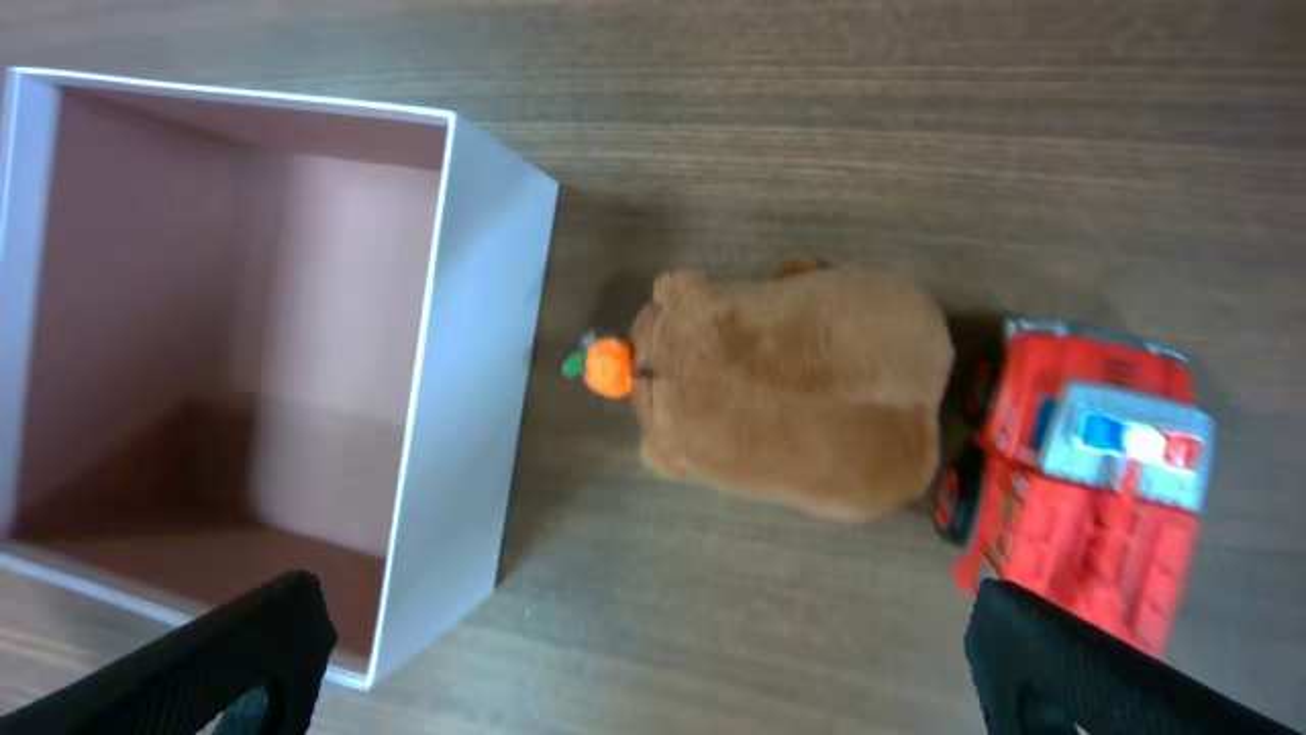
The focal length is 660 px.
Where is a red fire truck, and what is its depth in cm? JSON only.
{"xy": [1076, 476], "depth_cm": 18.9}
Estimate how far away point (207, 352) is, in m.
0.336
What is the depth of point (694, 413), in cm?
21.1
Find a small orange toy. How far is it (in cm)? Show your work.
Position in the image: (600, 360)
Endpoints: (583, 351), (632, 380)
Size in the image = √((632 - 583)² + (380 - 351)²) = 57 px
Actual size ≈ 2.1 cm
Distance = focal length · actual size / size in the image = 660 · 2.1 / 57 = 24.3 cm
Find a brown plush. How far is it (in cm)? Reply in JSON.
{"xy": [796, 364], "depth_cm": 19.2}
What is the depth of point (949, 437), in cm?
26.0
